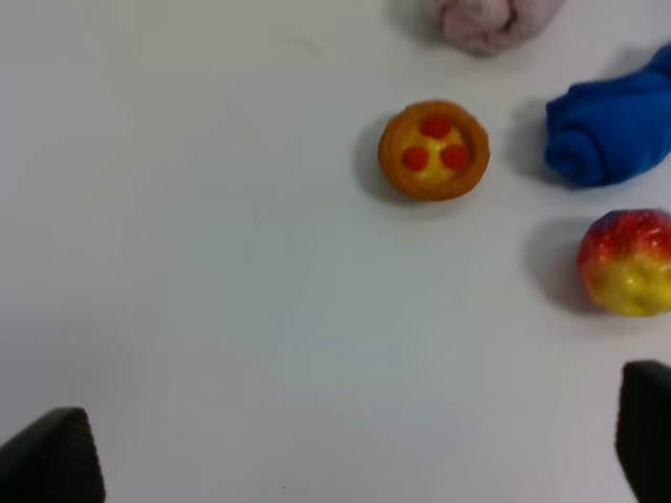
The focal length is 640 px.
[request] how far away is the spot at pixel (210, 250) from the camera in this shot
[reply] The camera sees the spot at pixel (210, 250) at a depth of 43.3 cm.
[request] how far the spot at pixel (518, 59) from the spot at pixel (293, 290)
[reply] The distance of the spot at pixel (518, 59) from the spot at pixel (293, 290) is about 23.8 cm.
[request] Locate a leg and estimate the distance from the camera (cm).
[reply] There isn't a leg in this view.
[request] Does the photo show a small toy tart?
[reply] yep
